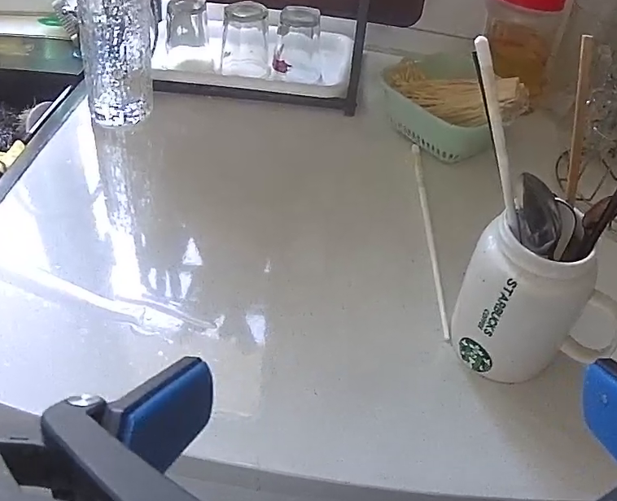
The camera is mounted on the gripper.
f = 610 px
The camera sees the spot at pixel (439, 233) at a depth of 55.2 cm.
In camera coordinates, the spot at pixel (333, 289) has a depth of 49.7 cm.
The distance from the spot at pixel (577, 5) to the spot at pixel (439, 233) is 33.8 cm.
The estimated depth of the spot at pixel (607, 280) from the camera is 52.1 cm.
